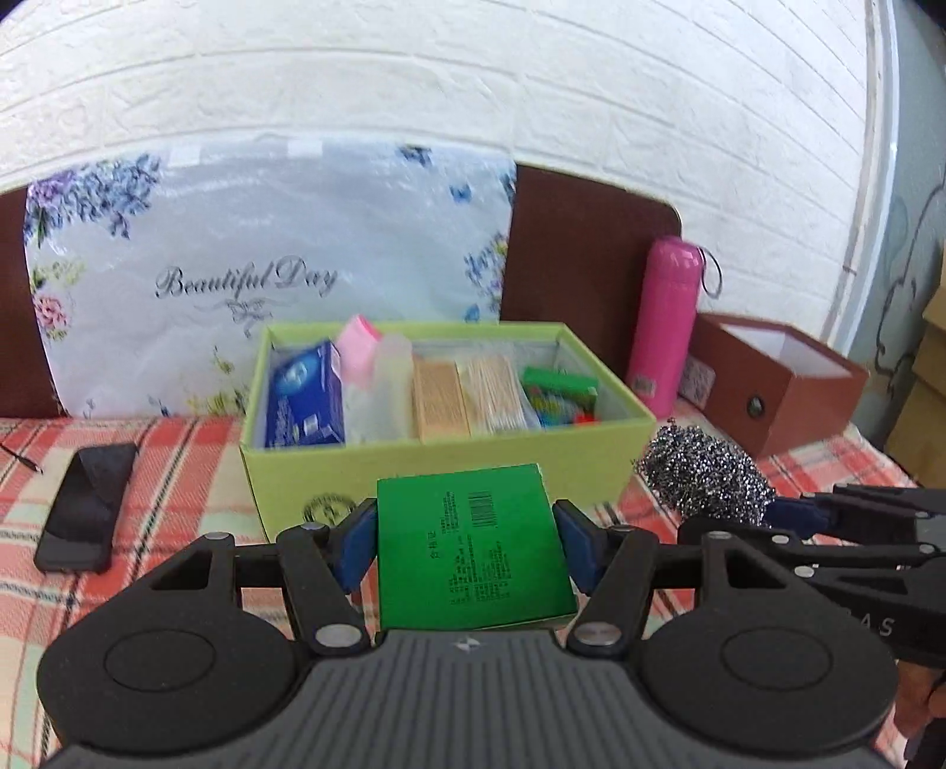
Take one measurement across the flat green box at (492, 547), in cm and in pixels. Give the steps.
True span ≈ 5.6 cm
Edges: (377, 559), (560, 540)
Apparent span = √((560 − 377)² + (559 − 540)²) = 184 px
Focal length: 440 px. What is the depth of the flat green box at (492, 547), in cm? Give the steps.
Distance = focal length × true span / apparent span = 440 × 5.6 / 184 = 13.4 cm
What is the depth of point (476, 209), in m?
0.36
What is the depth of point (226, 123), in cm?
28.1
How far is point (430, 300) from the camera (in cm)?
39.4
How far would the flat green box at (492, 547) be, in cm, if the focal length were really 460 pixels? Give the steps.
Distance = focal length × true span / apparent span = 460 × 5.6 / 184 = 14.0 cm
